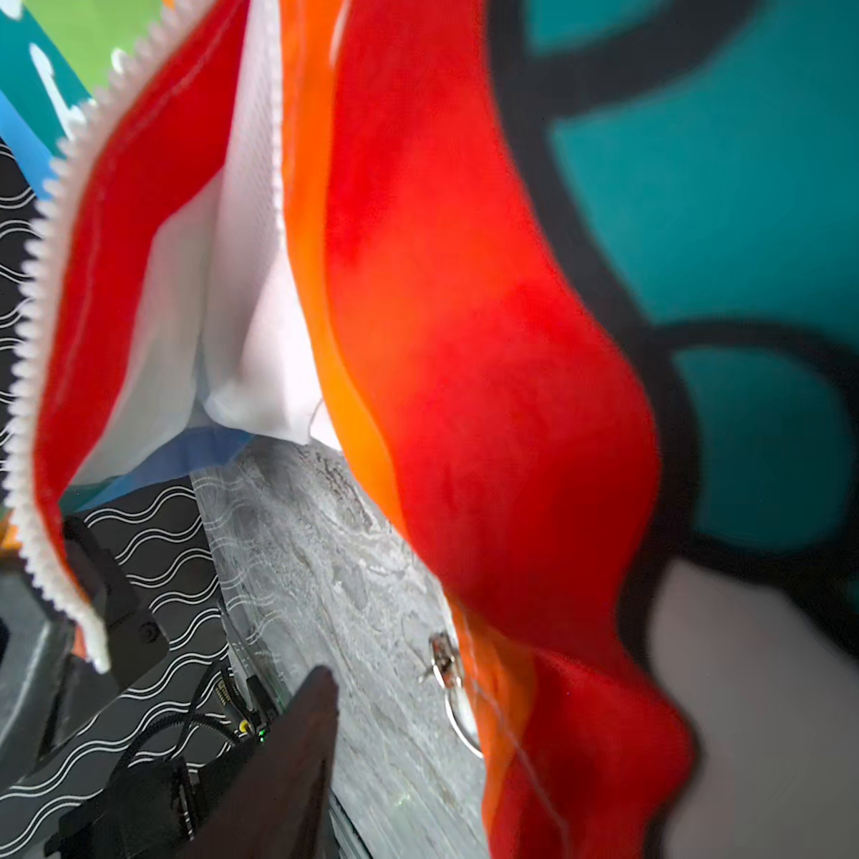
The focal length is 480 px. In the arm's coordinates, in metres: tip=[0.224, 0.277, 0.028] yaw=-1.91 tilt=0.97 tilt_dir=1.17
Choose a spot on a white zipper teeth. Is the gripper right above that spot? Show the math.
White zipper teeth: pixel (104, 112)
Where the gripper would land: (505, 639)
Offset right in the picture ≈ -0.052 m
Offset up in the picture ≈ 0.095 m
Picture right, in the arm's axes = (cos(yaw), sin(yaw)) = (cos(-1.91), sin(-1.91)) = (-0.333, -0.943)
Picture up, in the arm's axes = (-sin(yaw), cos(yaw)) = (0.943, -0.333)
Move = offset right * picture right + offset up * picture up = -0.052 * (-0.333, -0.943) + 0.095 * (0.943, -0.333) = (0.107, 0.017) m
Goal = tip + move = (0.224, 0.277) + (0.107, 0.017) = (0.331, 0.294) m
Distance to move = sqrt(0.107^2 + 0.017^2) = 0.108 m
Lined up (within 0.02 m)? 0.108 >= 0.02, so no
